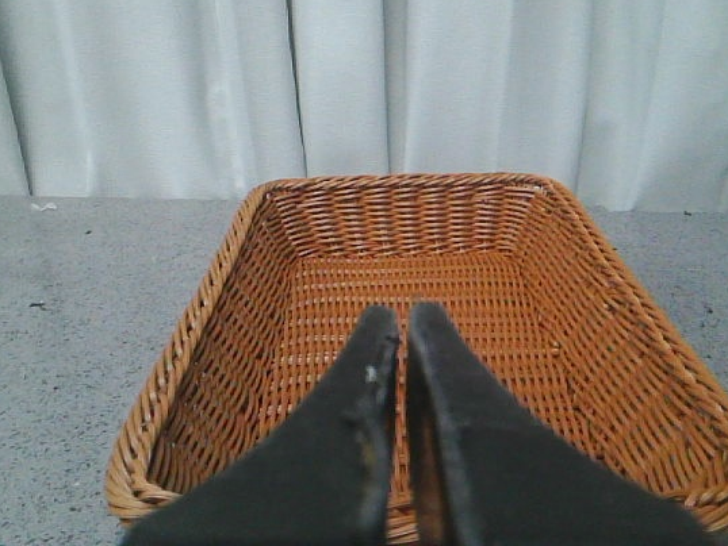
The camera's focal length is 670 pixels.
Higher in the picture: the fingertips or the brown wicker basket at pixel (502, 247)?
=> the brown wicker basket at pixel (502, 247)
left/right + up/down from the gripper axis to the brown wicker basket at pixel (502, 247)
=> right: 8.6 centimeters, then down: 15.0 centimeters
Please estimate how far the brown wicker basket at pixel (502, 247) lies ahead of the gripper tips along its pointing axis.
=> around 37.5 centimeters
